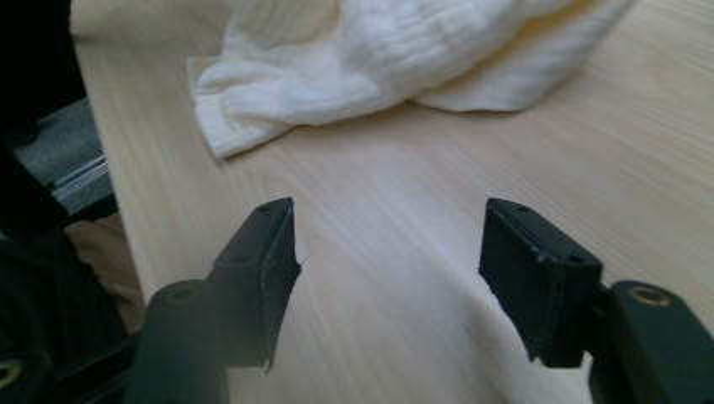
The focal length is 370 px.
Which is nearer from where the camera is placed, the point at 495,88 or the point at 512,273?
the point at 512,273

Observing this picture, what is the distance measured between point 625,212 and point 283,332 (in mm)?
133

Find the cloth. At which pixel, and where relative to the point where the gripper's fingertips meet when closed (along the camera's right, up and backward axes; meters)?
(379, 51), offset (0.002, 0.074, -0.051)

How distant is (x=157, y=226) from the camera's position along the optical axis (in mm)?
172

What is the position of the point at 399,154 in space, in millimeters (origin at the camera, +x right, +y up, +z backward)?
(20, 22, -169)

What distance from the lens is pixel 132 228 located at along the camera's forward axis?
0.17 m

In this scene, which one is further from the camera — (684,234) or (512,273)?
(684,234)

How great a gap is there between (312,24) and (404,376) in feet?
0.63

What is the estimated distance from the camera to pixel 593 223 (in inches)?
5.30

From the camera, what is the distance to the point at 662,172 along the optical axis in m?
0.14

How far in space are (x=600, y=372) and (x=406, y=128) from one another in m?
0.13

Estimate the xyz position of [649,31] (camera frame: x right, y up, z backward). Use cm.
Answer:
(14.8, 8.6, -18.4)

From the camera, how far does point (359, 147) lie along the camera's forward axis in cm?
17.6

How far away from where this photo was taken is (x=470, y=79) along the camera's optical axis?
173mm

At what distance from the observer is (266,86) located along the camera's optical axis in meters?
0.21

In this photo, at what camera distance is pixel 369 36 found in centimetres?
16.4

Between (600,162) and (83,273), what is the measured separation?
1.001ft
